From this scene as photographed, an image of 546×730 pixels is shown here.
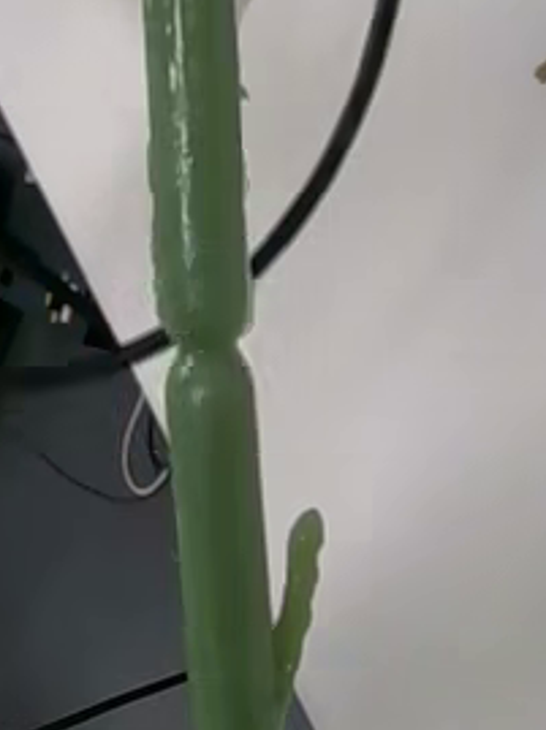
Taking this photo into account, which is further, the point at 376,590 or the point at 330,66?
the point at 330,66

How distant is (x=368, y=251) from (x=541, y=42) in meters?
0.111

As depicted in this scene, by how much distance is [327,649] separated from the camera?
45.5cm

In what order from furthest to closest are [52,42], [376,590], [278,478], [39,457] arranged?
[39,457] > [52,42] > [278,478] > [376,590]

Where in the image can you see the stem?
(210, 481)

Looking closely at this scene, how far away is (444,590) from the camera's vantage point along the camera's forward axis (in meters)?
0.410

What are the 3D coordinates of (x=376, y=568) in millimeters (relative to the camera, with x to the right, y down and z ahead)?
(43, 85, 442)

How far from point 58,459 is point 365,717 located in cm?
187.5

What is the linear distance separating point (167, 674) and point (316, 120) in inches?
56.82

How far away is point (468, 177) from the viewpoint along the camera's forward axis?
44.2 cm

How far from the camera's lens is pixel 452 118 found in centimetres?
45.6

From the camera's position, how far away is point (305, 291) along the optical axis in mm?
513

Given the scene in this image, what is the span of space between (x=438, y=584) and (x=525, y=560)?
43 millimetres

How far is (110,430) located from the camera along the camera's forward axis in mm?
2096

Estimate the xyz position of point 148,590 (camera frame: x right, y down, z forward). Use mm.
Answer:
(-225, 408, 1894)

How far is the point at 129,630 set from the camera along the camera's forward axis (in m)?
1.917

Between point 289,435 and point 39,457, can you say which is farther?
point 39,457

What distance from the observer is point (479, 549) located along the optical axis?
40.1 centimetres
